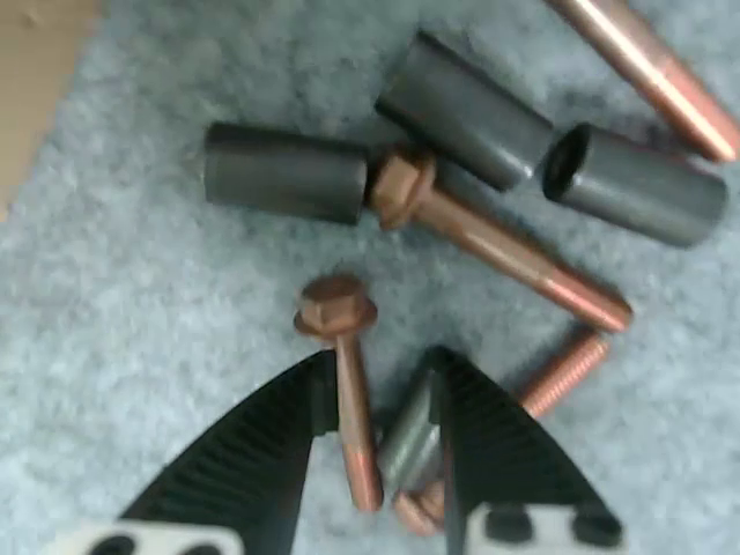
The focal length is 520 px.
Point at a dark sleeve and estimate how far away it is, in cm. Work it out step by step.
Location: (287, 175)
Edge pixels: (205, 160), (366, 185)
Size in the image = sqrt((366 - 205)^2 + (185 - 160)^2) = 163 px
Physical size: about 3.4 cm
Depth = focal length * physical size / size in the image = 520 * 3.4 / 163 = 10.8 cm
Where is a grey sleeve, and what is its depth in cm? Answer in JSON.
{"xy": [406, 445], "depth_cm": 13.6}
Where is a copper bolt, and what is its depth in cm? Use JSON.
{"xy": [350, 404], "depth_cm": 13.8}
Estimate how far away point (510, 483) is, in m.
0.085
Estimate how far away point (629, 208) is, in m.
0.113
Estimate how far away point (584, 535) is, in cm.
7.3
